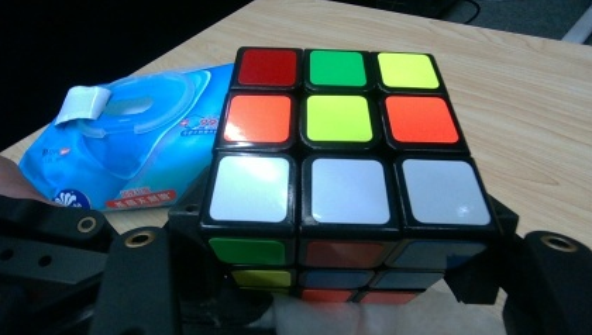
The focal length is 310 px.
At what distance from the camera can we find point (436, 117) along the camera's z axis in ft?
0.260

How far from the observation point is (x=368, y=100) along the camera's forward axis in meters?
0.083

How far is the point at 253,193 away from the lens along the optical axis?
0.217 feet

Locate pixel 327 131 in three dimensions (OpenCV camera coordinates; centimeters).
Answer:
(0.8, -0.9, 7.6)

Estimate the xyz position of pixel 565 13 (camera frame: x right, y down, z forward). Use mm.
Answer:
(1189, -680, 1346)

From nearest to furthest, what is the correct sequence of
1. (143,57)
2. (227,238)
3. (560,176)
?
1. (227,238)
2. (560,176)
3. (143,57)

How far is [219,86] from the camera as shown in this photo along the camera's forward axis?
26.2 centimetres

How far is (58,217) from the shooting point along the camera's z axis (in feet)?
0.298

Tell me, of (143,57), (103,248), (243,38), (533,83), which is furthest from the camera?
(143,57)

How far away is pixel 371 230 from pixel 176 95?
23.8cm

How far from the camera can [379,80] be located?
0.087 meters

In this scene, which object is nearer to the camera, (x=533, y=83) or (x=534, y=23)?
(x=533, y=83)

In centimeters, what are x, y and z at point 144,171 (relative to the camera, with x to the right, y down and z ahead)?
(-11.5, 0.3, 23.2)

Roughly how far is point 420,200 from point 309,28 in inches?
16.92

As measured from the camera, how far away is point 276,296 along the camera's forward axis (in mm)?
96

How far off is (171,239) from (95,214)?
0.044 meters

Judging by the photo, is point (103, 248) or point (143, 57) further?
point (143, 57)

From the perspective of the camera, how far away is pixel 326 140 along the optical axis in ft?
0.244

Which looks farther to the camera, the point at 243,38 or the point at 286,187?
the point at 243,38

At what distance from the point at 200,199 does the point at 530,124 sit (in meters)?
0.289

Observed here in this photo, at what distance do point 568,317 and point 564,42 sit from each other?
38.4 cm

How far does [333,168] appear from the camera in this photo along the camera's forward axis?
0.230 feet

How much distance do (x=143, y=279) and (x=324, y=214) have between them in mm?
36
